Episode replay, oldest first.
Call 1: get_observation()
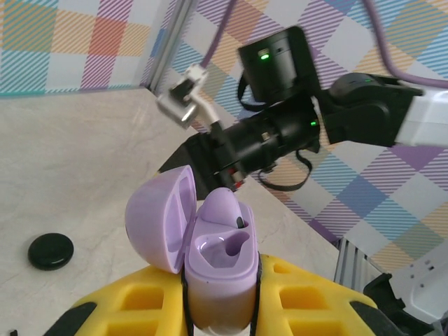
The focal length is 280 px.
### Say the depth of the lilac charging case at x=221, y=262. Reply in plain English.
I'd estimate 3.0 inches.

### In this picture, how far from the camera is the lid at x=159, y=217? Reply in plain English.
Depth: 2.6 inches.

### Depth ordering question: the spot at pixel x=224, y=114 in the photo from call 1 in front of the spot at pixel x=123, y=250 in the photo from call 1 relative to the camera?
Nope.

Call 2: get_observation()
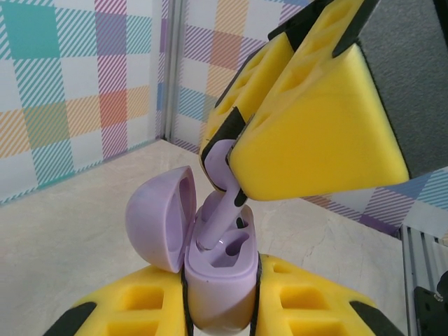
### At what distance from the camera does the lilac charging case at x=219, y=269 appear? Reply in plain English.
It's about 2.7 inches away.

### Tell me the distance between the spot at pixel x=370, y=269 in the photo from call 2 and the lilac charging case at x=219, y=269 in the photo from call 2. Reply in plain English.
22.6 inches or so.

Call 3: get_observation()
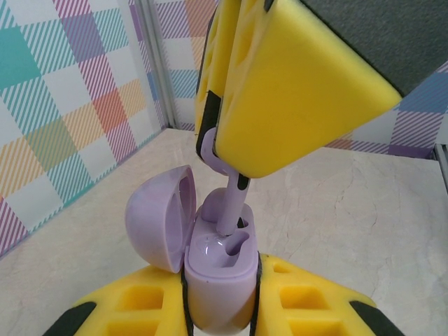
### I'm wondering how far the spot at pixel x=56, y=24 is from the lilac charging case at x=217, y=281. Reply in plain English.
That's roughly 26.7 inches.

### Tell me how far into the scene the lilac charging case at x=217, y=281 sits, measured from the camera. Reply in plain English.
The depth is 2.5 inches.

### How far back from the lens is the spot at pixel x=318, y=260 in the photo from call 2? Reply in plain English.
Looks like 20.8 inches.

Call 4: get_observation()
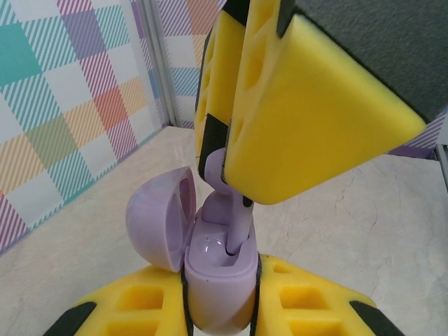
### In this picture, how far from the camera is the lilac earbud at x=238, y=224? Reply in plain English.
It's 3.1 inches away.

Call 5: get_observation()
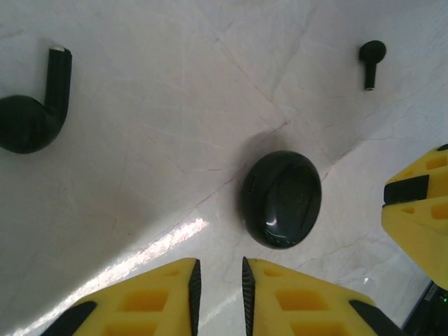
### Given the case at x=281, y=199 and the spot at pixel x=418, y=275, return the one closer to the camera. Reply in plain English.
The case at x=281, y=199, I think.

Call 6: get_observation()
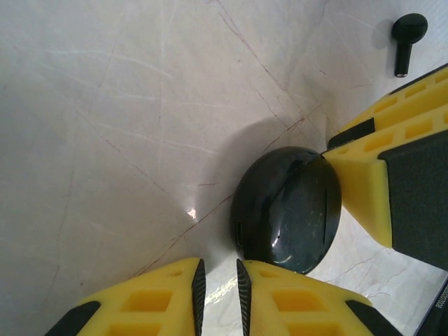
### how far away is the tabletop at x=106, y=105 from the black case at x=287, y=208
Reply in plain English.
My estimate is 2.4 inches.

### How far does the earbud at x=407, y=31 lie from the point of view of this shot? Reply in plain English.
Close to 5.7 inches.

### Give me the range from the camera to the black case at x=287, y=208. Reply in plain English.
Maybe 3.4 inches.

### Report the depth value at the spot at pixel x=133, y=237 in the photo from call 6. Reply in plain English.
Somewhere near 3.0 inches.

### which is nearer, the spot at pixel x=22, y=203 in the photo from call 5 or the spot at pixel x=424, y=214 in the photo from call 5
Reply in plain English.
the spot at pixel x=22, y=203 in the photo from call 5

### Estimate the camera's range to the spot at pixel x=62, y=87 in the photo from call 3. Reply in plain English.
About 23.1 inches from the camera.

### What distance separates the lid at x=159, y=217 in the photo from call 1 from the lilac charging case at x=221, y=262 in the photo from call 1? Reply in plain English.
The distance is about 0.9 inches.

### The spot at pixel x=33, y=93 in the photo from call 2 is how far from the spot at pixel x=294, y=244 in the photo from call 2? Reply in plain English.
Straight line: 23.5 inches.

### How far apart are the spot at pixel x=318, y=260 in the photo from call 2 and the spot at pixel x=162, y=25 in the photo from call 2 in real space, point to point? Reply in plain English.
Approximately 28.2 inches.

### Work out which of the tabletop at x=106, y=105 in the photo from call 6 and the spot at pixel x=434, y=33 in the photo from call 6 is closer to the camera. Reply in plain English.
The tabletop at x=106, y=105 in the photo from call 6 is nearer.

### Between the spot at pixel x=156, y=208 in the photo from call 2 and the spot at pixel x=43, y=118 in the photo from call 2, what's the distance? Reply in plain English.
I get 24.2 inches.

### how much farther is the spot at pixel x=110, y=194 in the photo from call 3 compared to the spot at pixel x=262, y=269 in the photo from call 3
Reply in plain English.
21.4 inches farther.

